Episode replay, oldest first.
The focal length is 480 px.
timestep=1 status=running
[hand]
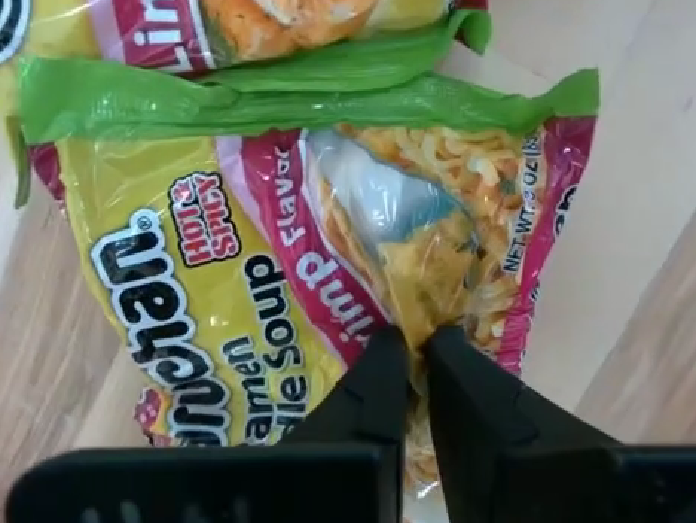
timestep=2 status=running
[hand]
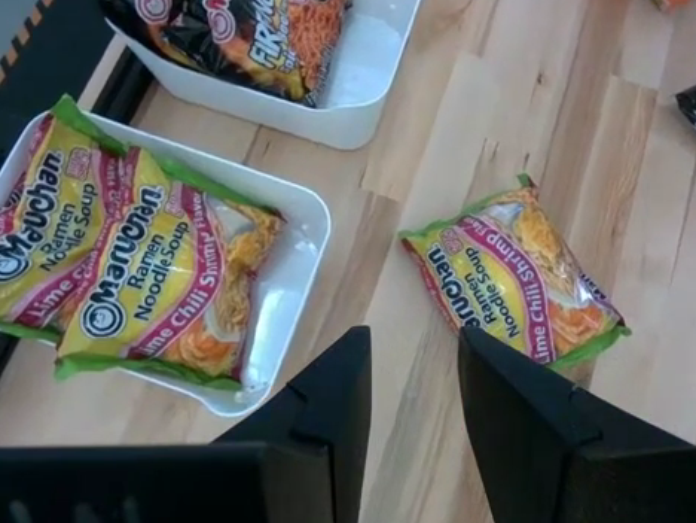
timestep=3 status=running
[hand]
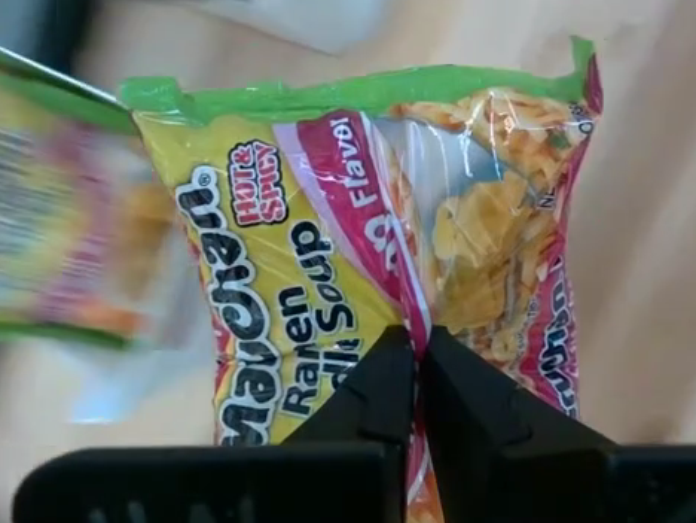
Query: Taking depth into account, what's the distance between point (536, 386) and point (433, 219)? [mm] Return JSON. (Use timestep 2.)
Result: {"estimate_mm": 312}
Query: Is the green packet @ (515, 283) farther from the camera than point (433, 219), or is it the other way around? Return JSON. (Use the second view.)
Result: {"estimate": "point (433, 219)"}
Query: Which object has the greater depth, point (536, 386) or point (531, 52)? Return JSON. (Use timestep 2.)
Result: {"estimate": "point (531, 52)"}
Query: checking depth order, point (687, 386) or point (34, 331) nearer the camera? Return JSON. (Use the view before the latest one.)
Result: {"estimate": "point (34, 331)"}
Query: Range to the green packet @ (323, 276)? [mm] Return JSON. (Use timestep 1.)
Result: {"estimate_mm": 96}
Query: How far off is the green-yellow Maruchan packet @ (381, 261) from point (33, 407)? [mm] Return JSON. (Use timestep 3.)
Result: {"estimate_mm": 350}
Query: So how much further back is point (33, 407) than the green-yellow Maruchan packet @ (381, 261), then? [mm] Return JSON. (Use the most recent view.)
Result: {"estimate_mm": 243}
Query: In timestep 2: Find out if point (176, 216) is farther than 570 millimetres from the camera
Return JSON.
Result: {"estimate": false}
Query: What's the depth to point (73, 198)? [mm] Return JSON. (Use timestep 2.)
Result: {"estimate_mm": 303}
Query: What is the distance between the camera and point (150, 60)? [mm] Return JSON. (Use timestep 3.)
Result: {"estimate_mm": 314}
